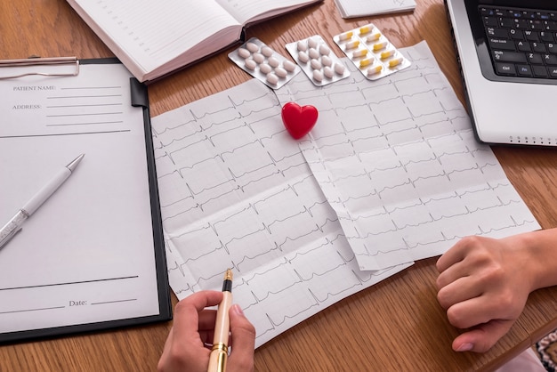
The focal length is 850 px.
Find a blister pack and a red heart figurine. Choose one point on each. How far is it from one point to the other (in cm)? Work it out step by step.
Blister pack: pixel (371, 52), depth ≈ 100.1 cm
Red heart figurine: pixel (298, 118), depth ≈ 91.3 cm
Difference across the image ≈ 12.3 cm
Depth difference = 100.1 - 91.3 = 8.8 cm
Total distance = sqrt(difference across the image^2 + depth difference^2) = sqrt(12.3^2 + 8.8^2) = 15.1 cm
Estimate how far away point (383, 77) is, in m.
0.98
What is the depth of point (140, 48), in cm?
94.4
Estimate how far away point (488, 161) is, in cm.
93.3
